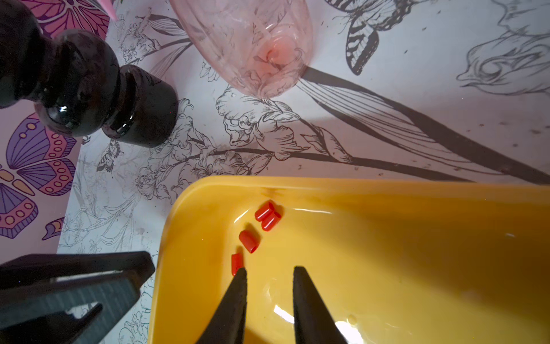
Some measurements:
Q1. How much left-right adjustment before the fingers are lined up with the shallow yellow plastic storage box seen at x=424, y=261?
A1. right: 9.2 centimetres

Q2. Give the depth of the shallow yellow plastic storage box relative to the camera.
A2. approx. 11.6 centimetres

